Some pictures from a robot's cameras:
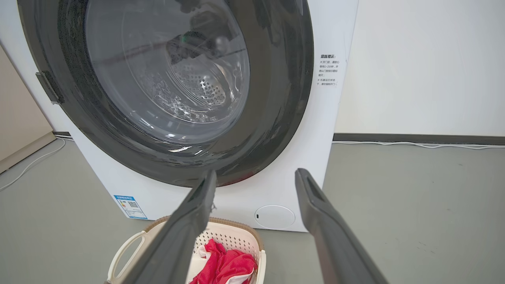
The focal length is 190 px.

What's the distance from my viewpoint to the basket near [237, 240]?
It's about 486 mm away.
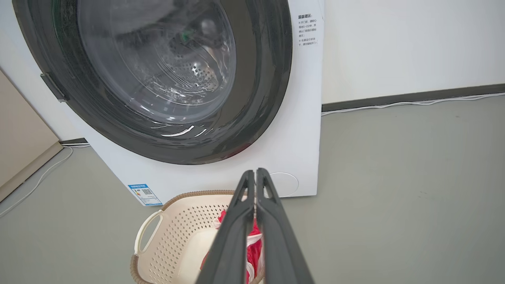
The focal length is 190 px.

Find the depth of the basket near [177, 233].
556 mm or so.
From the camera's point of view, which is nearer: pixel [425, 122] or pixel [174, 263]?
Pixel [174, 263] is closest.
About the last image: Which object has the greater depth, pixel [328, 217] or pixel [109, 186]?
My answer is pixel [109, 186].
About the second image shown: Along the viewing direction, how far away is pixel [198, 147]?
About 475 mm from the camera.
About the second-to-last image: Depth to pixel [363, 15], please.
Roughly 661 mm from the viewpoint.
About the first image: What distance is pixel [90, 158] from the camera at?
That's 514 mm.
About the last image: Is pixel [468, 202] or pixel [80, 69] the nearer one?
Pixel [80, 69] is closer.
